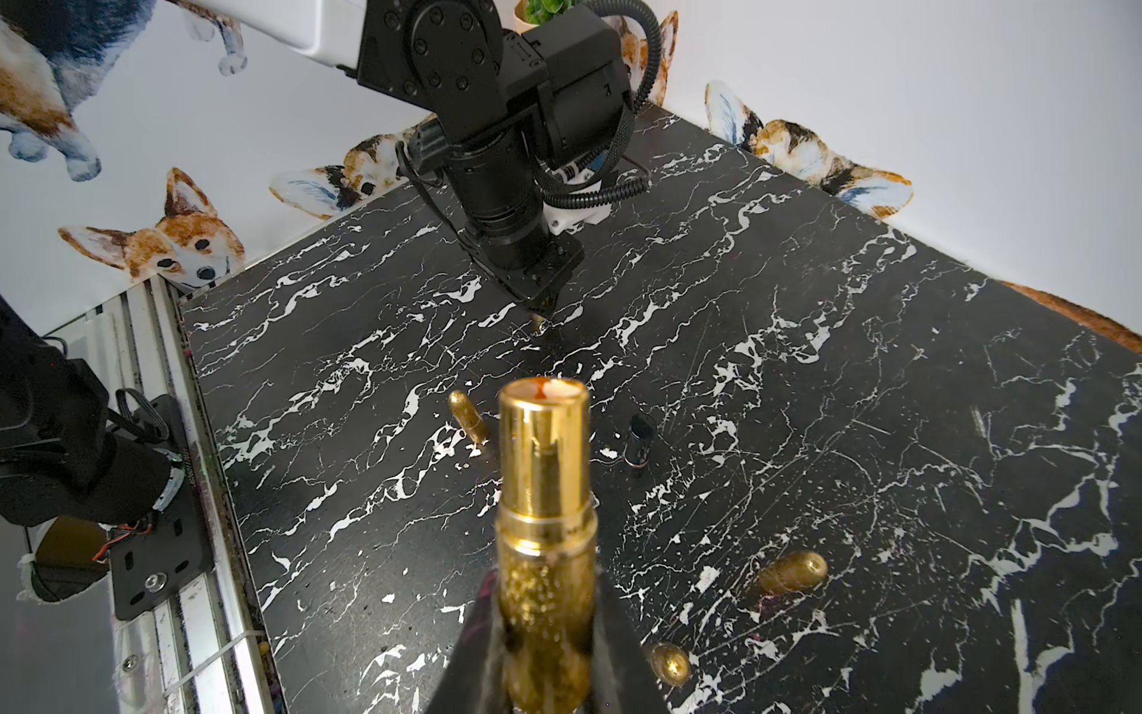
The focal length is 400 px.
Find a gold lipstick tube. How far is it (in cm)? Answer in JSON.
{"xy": [545, 519], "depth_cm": 6.9}
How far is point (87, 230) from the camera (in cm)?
47.2
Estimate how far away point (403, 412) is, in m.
0.392
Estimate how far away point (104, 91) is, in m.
0.415
